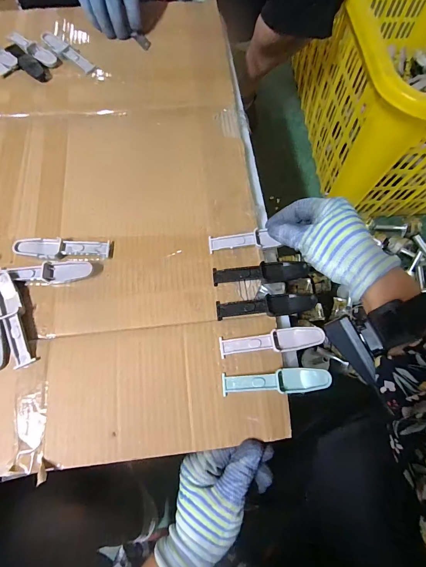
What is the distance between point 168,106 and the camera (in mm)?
431

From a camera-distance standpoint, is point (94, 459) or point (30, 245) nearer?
point (94, 459)

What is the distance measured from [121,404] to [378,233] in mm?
750

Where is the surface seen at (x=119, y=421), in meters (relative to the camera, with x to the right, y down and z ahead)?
(-0.088, 0.131, 0.285)

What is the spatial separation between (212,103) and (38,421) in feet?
1.469

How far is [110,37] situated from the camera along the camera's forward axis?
18.50 inches

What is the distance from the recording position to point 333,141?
74.5cm

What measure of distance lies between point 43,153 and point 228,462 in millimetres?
428

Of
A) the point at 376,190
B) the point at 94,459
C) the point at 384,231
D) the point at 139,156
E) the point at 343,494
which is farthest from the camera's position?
the point at 384,231

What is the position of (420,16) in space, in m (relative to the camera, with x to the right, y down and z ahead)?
(0.717, -0.924, 1.042)

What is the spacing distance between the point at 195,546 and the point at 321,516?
0.161 m

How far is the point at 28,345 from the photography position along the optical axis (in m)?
0.302

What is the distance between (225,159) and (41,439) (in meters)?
0.372

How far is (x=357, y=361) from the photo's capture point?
0.293 metres

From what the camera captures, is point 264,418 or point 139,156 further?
point 139,156

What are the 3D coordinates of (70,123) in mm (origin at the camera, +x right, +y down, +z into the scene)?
(-196, -220, 414)

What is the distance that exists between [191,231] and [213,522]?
284 mm

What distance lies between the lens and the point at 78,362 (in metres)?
0.300

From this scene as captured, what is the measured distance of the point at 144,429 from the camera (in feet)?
0.928

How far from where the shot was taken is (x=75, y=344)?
0.307m

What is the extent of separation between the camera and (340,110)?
689 millimetres

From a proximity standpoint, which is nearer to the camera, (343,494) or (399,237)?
(343,494)

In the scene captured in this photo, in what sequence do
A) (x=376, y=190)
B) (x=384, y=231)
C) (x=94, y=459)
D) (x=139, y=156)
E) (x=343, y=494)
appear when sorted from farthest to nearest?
1. (x=384, y=231)
2. (x=376, y=190)
3. (x=139, y=156)
4. (x=343, y=494)
5. (x=94, y=459)
